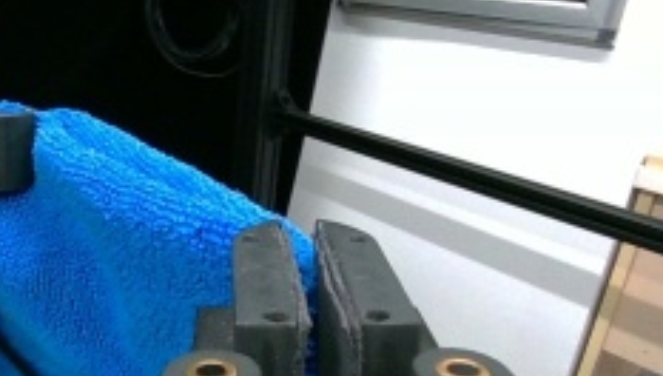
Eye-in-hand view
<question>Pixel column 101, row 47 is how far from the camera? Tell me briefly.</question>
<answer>Around 1.22 metres.</answer>
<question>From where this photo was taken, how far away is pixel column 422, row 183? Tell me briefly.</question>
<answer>Looks like 1.51 metres.</answer>
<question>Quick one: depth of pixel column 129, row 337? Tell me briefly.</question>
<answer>0.17 metres from the camera.</answer>
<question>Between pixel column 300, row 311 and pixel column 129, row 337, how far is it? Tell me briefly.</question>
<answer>Roughly 0.11 metres in a straight line.</answer>
